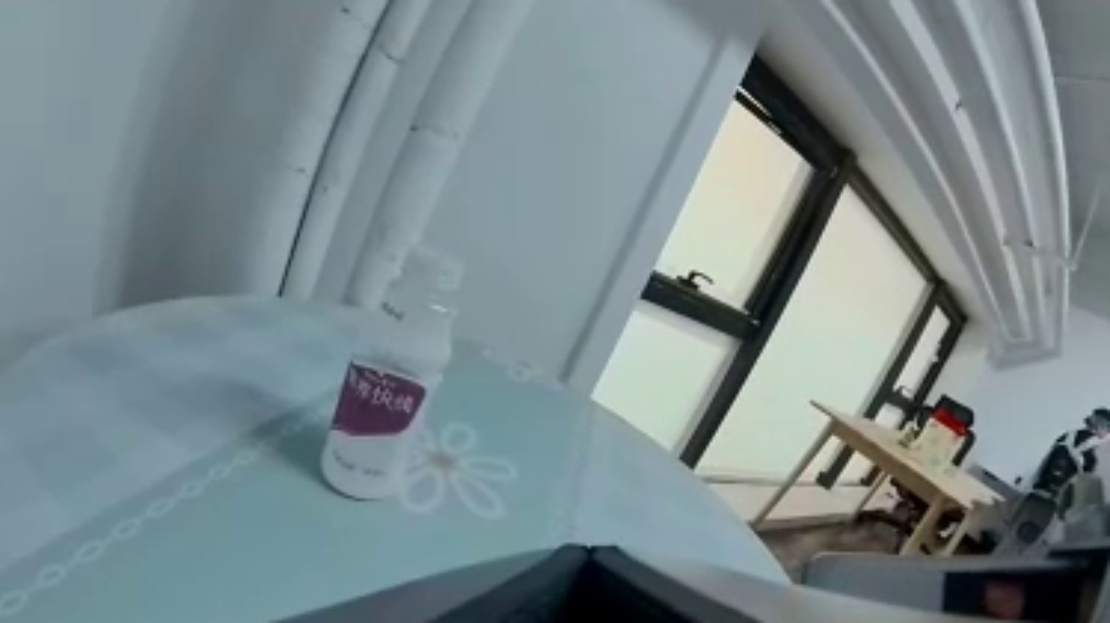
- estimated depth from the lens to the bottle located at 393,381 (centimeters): 28.6
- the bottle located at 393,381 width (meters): 0.054
